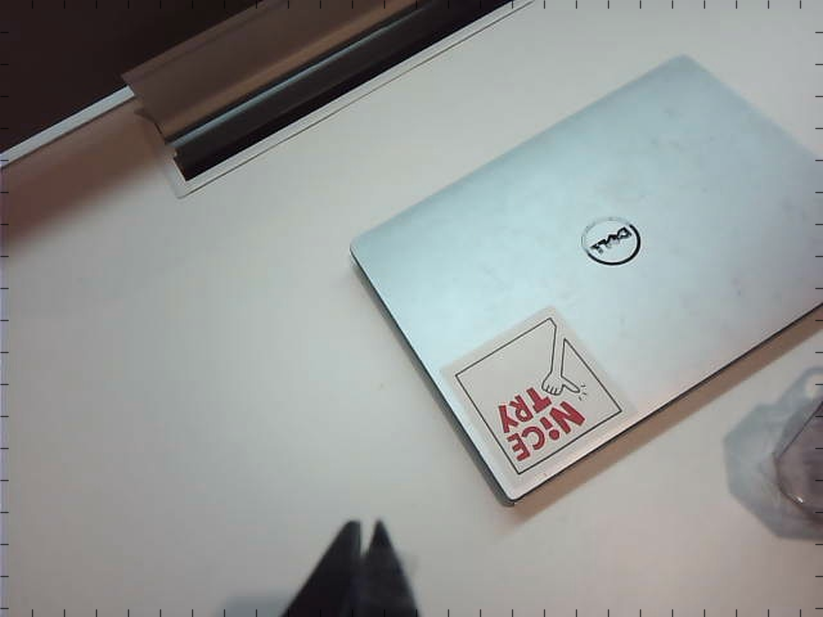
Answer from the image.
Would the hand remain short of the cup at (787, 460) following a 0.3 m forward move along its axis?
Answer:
Nope
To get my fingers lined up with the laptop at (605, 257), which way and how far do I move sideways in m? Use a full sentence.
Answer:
The left-right offset of the laptop at (605, 257) with respect to the end effector is 0.136 m right.
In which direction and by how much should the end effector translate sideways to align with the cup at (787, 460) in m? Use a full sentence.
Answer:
The left/right gap between the gripper fingers and the cup at (787, 460) measures 0.230 m right.
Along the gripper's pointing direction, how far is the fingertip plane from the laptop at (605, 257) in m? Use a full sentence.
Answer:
Moving straight along its axis, the tool tip reaches the level of the laptop at (605, 257) after 0.318 m.
